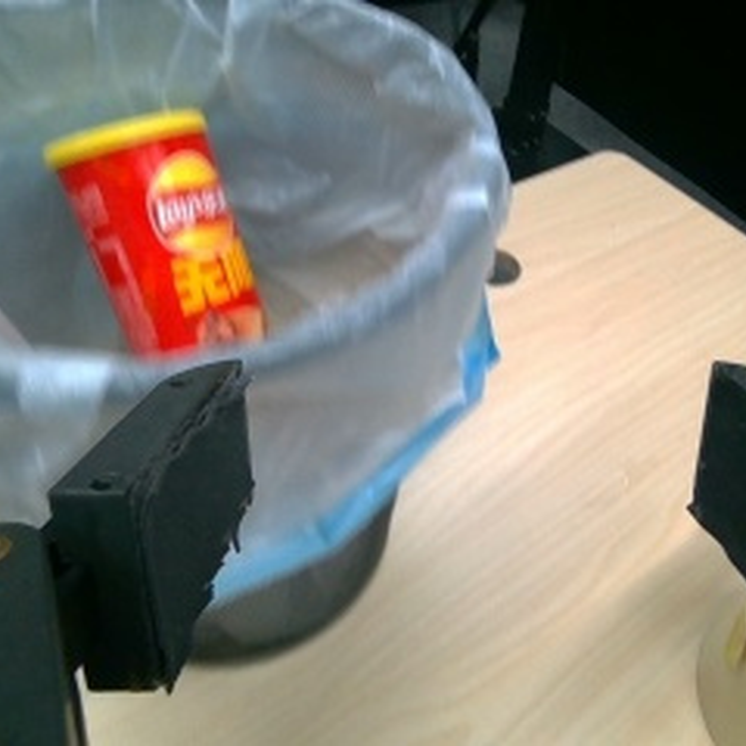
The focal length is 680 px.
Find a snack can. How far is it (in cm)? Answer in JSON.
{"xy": [163, 234], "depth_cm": 27.8}
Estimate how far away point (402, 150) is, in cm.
29.3
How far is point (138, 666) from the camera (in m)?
0.071
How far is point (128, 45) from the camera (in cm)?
29.1
